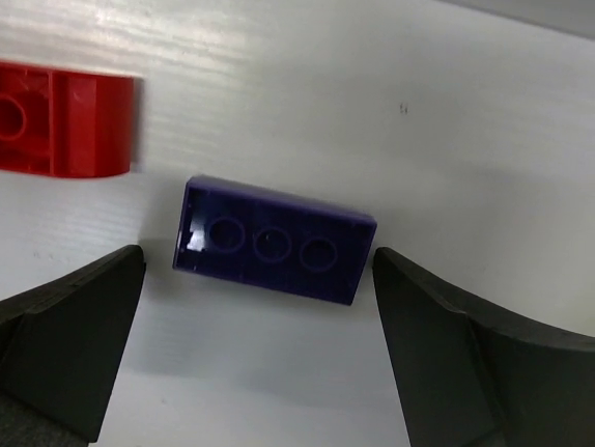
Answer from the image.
Seen from the wrist camera, the blue lego seen at (246,233) is offset from the fingertips by 0.003 m to the left.
The camera's distance to the blue lego seen at (246,233) comes out to 0.136 m.
